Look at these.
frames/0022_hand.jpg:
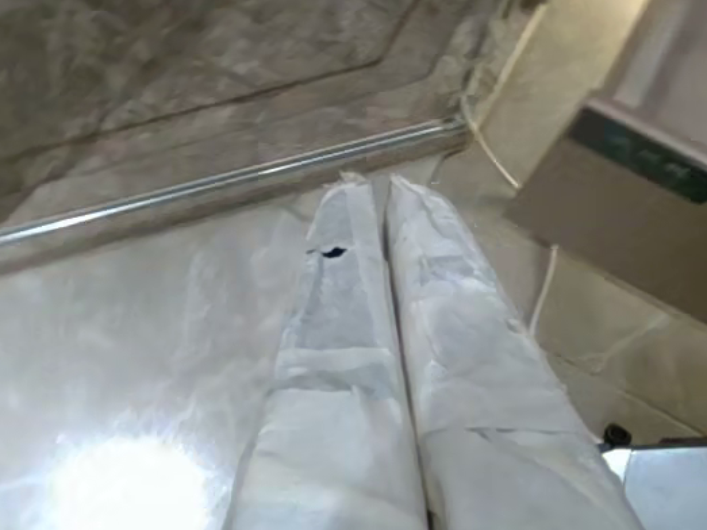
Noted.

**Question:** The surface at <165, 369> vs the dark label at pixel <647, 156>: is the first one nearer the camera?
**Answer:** No.

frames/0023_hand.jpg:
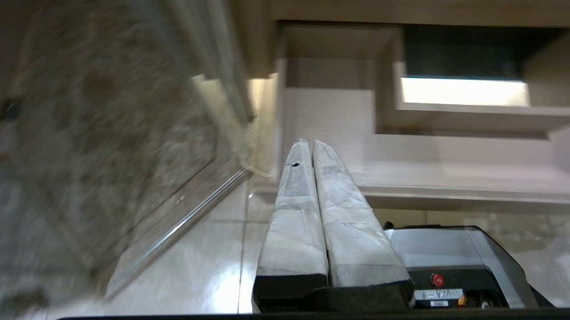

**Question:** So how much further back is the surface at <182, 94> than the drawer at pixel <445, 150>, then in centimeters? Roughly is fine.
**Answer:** 30

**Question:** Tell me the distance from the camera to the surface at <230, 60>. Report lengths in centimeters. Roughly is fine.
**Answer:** 62

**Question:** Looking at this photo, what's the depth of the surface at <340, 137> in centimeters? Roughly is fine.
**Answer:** 68

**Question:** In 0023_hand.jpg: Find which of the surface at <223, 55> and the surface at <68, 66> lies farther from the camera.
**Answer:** surface at <68, 66>

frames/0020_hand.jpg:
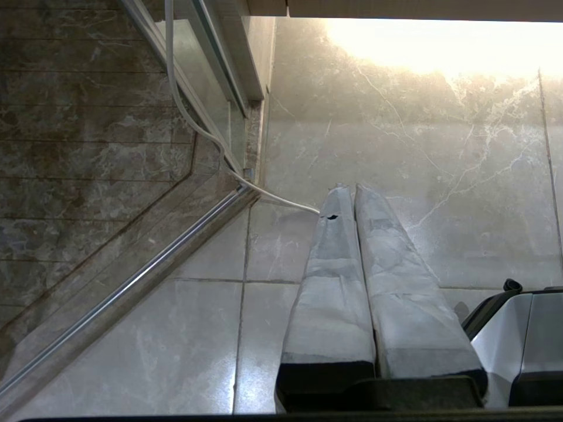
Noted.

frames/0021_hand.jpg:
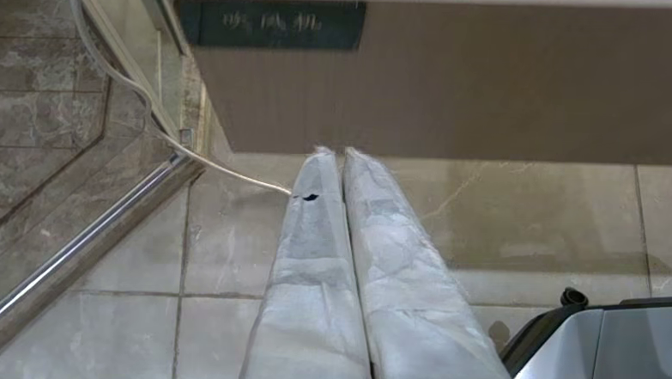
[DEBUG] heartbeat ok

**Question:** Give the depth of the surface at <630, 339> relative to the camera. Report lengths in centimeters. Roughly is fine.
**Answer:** 45

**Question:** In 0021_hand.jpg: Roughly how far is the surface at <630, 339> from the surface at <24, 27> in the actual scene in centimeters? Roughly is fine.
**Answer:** 76

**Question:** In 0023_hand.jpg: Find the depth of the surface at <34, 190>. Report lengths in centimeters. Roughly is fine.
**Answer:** 90

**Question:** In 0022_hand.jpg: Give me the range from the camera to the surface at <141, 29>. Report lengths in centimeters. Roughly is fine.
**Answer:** 95

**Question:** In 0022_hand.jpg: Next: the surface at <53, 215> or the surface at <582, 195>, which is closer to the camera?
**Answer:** surface at <582, 195>

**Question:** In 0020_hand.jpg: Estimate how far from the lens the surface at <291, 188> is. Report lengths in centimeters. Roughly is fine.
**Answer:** 71

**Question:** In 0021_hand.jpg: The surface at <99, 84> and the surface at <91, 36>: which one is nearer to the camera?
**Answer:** surface at <91, 36>

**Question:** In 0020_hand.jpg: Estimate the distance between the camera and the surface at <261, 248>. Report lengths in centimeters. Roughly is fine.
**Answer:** 68

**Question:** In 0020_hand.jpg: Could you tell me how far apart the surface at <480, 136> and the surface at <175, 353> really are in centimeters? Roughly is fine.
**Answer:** 67

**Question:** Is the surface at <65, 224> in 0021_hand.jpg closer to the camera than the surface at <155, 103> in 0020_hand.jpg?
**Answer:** Yes.

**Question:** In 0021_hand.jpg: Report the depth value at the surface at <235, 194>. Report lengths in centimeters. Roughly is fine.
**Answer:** 69

